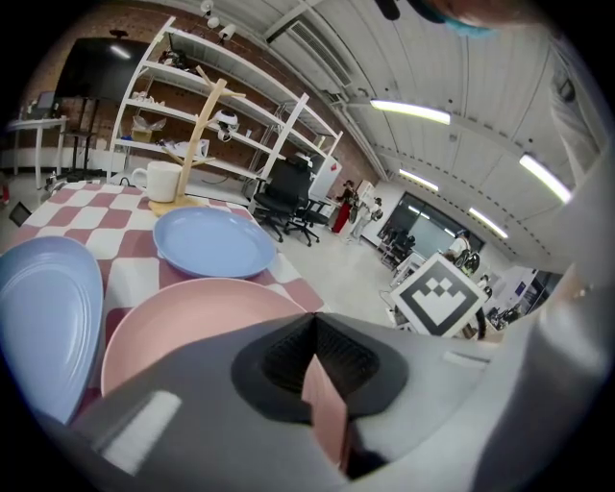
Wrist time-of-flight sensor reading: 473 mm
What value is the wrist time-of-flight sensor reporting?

473 mm

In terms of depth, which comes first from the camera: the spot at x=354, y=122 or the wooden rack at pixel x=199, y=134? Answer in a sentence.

I'd say the wooden rack at pixel x=199, y=134.

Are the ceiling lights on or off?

The ceiling lights are on.

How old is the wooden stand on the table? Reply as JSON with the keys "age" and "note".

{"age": null, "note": "The age of the stand can't be told from a photo."}

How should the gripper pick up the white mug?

Grip it gently by the handle or the sides and keep it level as it lifts.

